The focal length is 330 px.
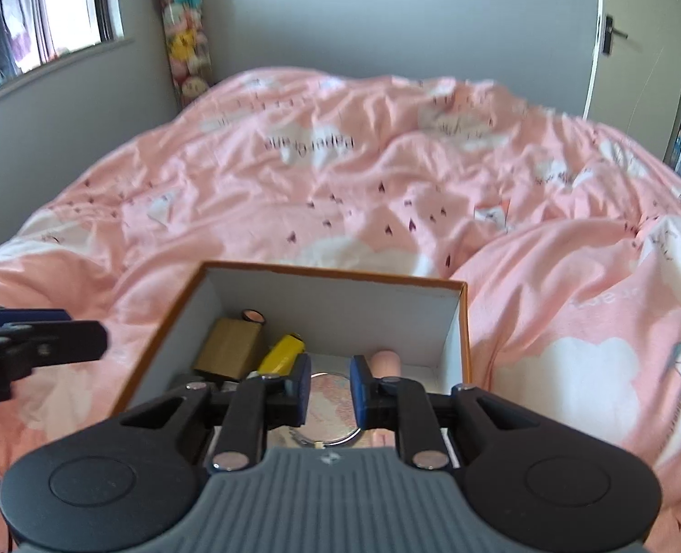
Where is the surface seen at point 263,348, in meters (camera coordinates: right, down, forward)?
(-0.071, 0.066, 0.304)

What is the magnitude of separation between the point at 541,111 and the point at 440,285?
1015mm

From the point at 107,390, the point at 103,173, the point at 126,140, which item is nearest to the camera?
the point at 107,390

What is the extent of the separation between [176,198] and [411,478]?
57.4 cm

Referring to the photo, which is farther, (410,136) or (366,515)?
(410,136)

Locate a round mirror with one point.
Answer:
(331, 407)

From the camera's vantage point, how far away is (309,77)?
107.0 centimetres

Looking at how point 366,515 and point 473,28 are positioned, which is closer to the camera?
point 366,515

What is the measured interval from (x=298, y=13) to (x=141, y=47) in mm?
950

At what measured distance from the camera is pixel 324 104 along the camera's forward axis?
65.7 cm

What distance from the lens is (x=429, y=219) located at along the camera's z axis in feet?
1.38

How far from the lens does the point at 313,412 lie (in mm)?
282

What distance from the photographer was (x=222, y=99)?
883mm

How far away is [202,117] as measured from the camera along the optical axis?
0.78m

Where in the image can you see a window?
(42, 17)

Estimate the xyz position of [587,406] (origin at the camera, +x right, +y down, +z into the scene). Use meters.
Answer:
(0.165, 0.085, 0.171)

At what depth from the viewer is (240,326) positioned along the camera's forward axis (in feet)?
0.96

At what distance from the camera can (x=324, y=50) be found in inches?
65.66

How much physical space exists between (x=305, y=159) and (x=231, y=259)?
29.0 cm
